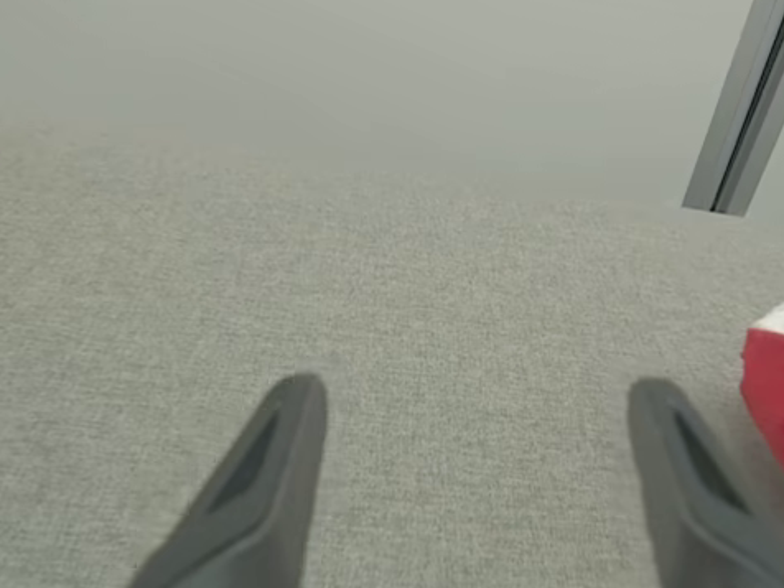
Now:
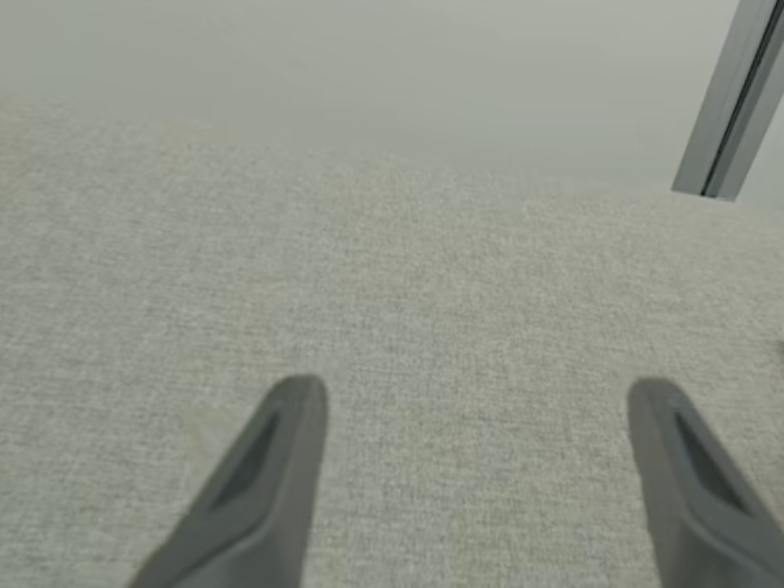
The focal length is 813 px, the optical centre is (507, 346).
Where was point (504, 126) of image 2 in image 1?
[519, 147]
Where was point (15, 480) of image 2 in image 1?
[92, 468]
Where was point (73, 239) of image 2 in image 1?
[128, 257]
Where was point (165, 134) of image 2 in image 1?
[205, 160]
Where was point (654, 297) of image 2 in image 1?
[662, 305]
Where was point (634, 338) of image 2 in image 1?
[644, 343]
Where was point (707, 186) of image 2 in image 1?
[716, 204]
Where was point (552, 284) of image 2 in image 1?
[567, 294]
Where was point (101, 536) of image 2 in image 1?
[169, 516]
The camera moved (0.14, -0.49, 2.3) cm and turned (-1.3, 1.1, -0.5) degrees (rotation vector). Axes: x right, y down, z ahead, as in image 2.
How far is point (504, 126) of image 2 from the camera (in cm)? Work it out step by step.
Match in image 1: (519, 147)
Lens distortion: small
Corrected for the turn = (519, 147) rotated by (1.3, -1.1, 0.5) degrees = (505, 127)
Disparity in x = 505 − 504 = 1 px, too small to triangulate
Depth ≈ 69.8 cm
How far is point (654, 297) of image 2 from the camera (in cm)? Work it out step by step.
Match in image 1: (662, 305)
Lens distortion: small
Corrected for the turn = (662, 305) rotated by (1.3, -1.1, 0.5) degrees = (647, 288)
Disparity in y = 288 − 297 = -9 px, too small to triangulate
Depth ≈ 30.8 cm
